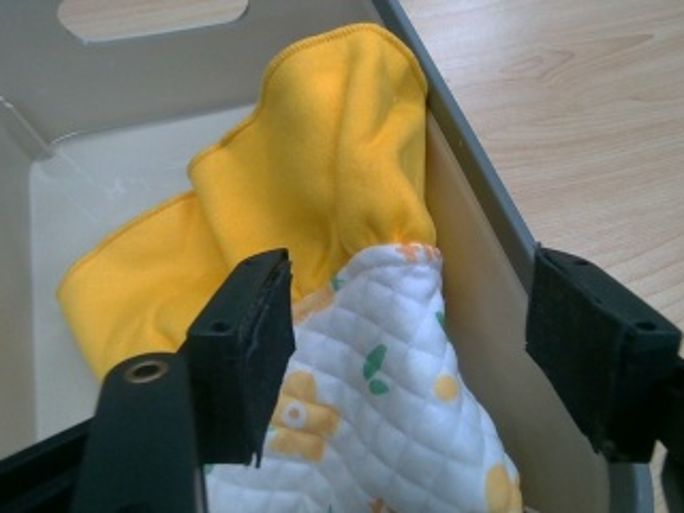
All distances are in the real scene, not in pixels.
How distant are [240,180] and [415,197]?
2.95 inches

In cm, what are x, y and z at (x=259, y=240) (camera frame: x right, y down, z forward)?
(-3.0, -0.6, 17.4)

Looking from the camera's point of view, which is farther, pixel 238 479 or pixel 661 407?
pixel 238 479

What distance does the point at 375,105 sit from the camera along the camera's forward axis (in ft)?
0.476

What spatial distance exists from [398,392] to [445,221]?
0.075 metres

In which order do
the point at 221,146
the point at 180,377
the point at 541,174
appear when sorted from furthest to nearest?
the point at 541,174 > the point at 221,146 > the point at 180,377

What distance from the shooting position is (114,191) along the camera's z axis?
0.242 meters

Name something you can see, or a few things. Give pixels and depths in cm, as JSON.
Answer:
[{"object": "yellow cloth", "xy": [317, 161], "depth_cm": 14.7}, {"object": "quilted cloth", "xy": [381, 394], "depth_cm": 13.1}]

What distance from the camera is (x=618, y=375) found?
69mm

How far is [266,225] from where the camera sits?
0.173 meters

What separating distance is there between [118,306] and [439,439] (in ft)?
0.436

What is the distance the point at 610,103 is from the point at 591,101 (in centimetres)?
1.3

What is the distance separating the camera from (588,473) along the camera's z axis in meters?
0.123

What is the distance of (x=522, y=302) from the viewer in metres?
0.144

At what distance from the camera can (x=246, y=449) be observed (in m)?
0.073

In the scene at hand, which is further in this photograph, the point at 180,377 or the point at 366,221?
the point at 366,221

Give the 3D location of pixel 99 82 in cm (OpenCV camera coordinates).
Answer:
(-12.1, -8.7, 23.5)

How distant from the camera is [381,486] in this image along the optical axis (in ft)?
0.423
